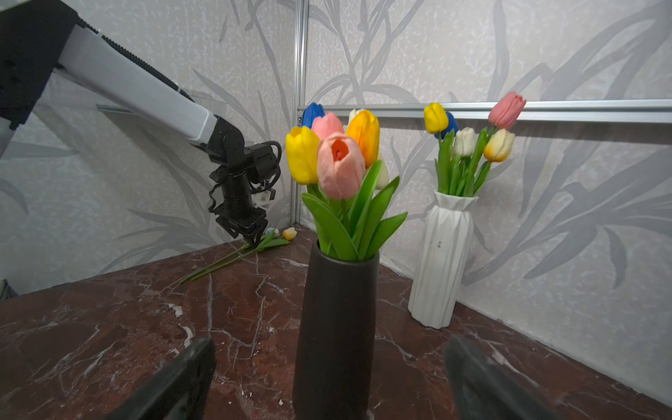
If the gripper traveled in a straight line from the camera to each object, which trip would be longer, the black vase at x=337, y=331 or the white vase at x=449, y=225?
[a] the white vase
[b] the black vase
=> a
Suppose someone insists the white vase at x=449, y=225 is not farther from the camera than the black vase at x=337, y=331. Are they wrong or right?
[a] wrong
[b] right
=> a
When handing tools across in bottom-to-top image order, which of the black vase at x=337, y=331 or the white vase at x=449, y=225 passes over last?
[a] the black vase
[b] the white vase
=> b
